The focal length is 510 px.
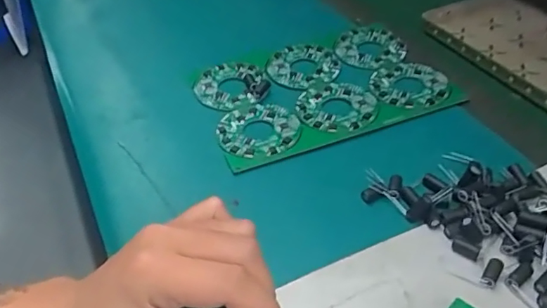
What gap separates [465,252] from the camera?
0.321 meters

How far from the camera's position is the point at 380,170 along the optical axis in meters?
0.377

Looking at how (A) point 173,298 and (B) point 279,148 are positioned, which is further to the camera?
(B) point 279,148

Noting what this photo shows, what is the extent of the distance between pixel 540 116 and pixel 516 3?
0.212m

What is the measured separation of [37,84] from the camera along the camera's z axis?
1792mm

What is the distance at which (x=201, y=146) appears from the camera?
0.418 m

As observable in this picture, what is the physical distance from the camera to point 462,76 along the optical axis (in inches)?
18.89

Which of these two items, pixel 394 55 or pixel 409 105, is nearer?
pixel 409 105

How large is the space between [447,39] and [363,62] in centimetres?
9.9

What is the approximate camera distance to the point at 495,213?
33.1 cm

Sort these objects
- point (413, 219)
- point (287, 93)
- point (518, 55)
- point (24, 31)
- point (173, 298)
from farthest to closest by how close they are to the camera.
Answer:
point (24, 31), point (518, 55), point (287, 93), point (413, 219), point (173, 298)

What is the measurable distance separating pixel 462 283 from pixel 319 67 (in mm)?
247

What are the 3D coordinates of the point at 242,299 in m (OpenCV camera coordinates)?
(-0.015, 0.069, 0.242)

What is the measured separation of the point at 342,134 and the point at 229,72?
0.445 ft

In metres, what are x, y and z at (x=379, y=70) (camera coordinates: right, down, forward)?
(0.098, -0.078, 0.474)

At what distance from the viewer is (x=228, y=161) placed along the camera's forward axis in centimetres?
39.6

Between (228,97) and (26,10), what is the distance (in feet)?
1.366

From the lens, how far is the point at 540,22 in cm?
54.7

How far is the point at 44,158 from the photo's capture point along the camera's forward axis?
1.930 meters

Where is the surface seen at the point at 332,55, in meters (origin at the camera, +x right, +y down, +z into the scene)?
(0.057, -0.095, 0.492)

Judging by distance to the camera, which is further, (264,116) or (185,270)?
(264,116)

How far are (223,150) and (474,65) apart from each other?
26.2cm

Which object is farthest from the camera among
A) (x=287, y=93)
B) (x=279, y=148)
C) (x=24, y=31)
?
(x=24, y=31)
